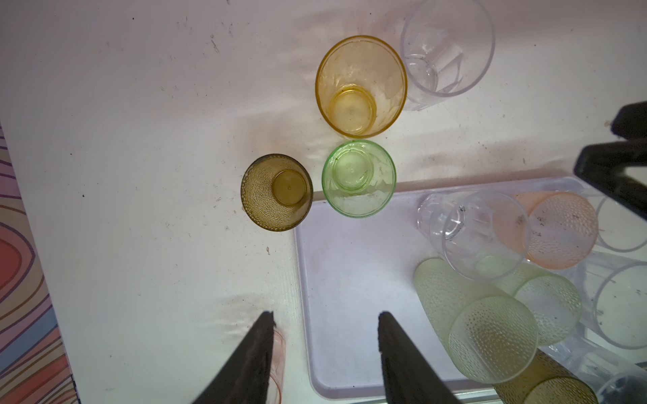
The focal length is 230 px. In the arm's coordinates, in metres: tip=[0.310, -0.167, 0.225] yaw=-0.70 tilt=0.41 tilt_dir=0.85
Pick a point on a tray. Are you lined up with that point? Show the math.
Tray: at (360, 257)
Spot straight below the gripper: (323, 229)
Error right in the picture ≈ 0.051 m
Error up in the picture ≈ -0.037 m
Picture right, in the arm's axes = (cos(yaw), sin(yaw)) = (cos(-0.70), sin(-0.70)) = (0.765, -0.644)
Picture up, in the arm's axes = (-sin(yaw), cos(yaw)) = (0.644, 0.765)
Move = error right * picture right + error up * picture up = 0.051 * (0.765, -0.644) + (-0.037) * (0.644, 0.765) = (0.015, -0.061) m
New position = tip + move = (0.310, -0.167) + (0.015, -0.061) = (0.325, -0.228) m
Length of the move = sqrt(0.015^2 + (-0.061)^2) = 0.063 m
Lined up (within 0.02 m)? 0.063 >= 0.02, so no
